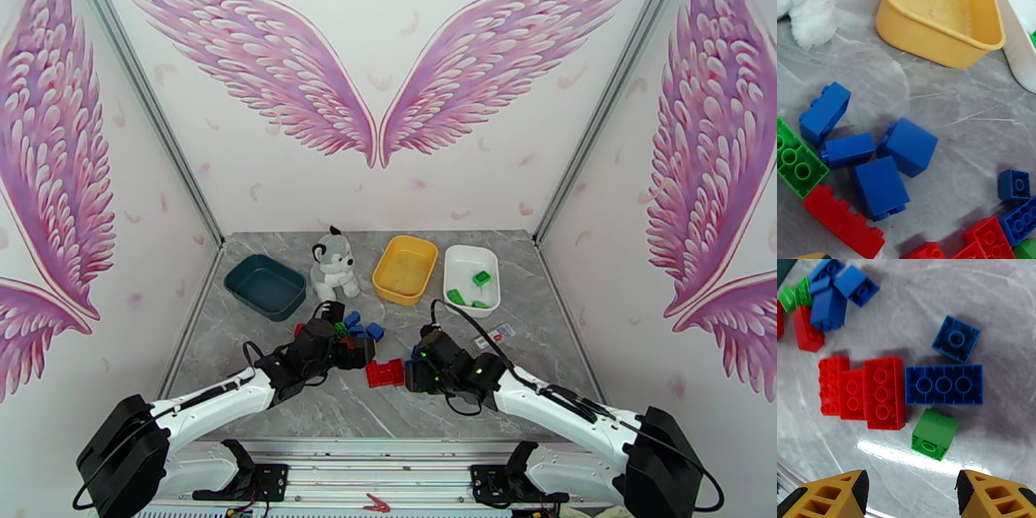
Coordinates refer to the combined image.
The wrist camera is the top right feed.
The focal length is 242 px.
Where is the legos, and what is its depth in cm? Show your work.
Position in the image: (880, 186)
Edge pixels: (860, 196), (902, 180)
Apparent size = √((902 − 860)² + (196 − 180)²) = 45 px
Real size ≈ 3.4 cm
Distance = focal length × real size / apparent size = 242 × 3.4 / 45 = 18.3 cm
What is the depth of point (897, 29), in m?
0.23
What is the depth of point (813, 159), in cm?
16.5
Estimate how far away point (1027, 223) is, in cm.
24.1
